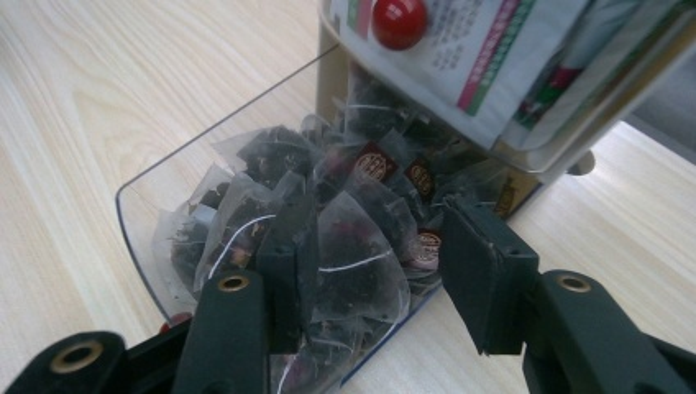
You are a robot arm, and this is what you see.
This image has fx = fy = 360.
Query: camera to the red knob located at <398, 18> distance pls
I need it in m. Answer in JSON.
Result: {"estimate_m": 0.105}
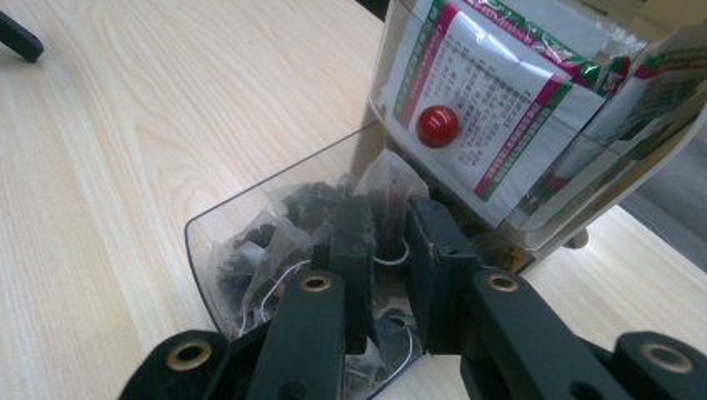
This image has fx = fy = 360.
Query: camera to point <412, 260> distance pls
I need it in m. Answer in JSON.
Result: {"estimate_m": 0.091}
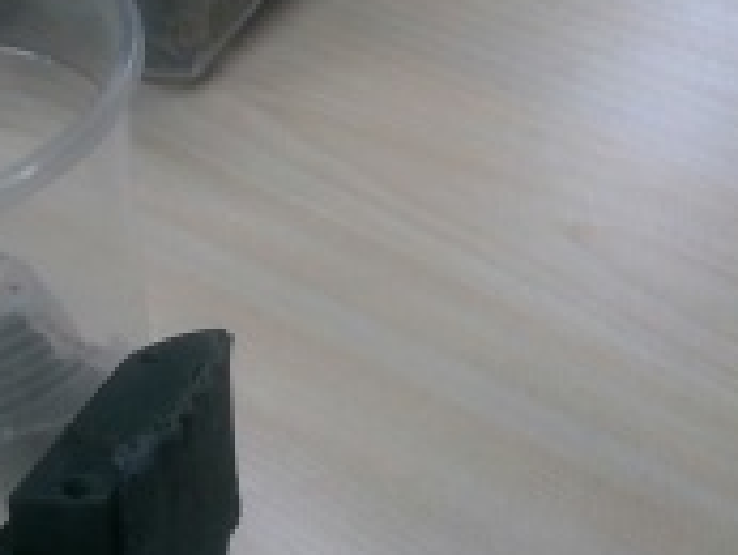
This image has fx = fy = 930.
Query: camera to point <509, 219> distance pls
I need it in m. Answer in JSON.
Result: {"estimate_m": 0.240}
